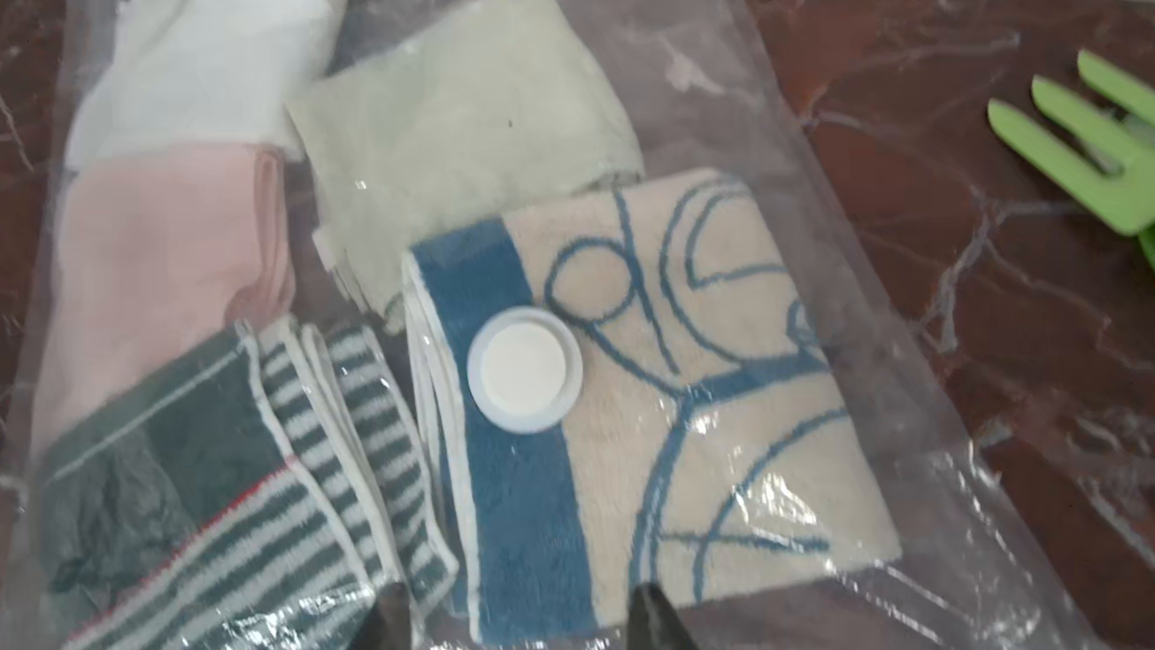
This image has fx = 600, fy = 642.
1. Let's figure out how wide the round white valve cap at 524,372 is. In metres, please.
I'd put it at 0.057 m.
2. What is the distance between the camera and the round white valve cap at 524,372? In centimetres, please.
28.9 cm or so.
